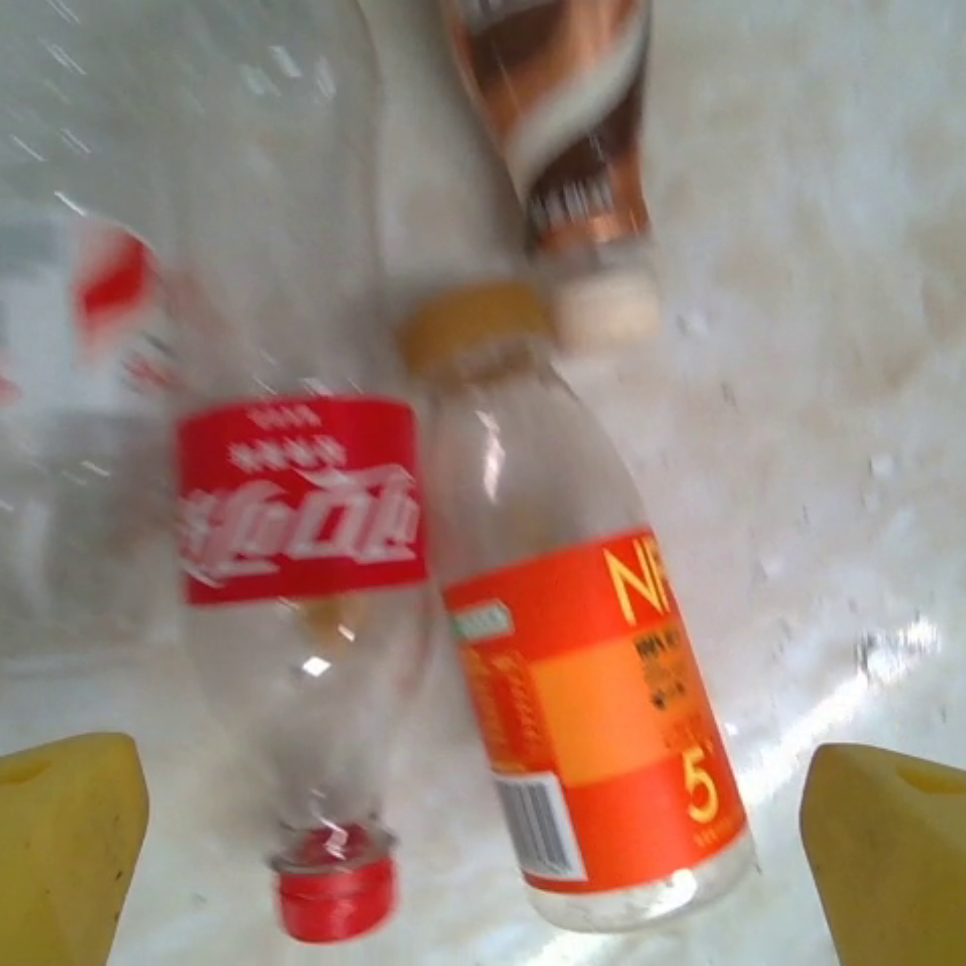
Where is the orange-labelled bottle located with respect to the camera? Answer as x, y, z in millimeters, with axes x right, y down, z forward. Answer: (29, 51, 177)
